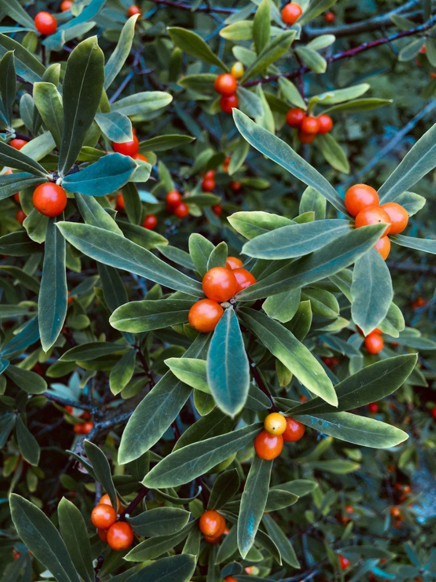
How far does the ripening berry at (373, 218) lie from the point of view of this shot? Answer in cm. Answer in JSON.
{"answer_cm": 15.7}

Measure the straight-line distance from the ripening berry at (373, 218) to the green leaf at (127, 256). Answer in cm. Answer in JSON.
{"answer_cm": 6.4}

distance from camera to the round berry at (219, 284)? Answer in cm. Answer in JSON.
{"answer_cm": 16.4}

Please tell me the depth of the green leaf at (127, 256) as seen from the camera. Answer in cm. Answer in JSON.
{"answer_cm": 16.1}

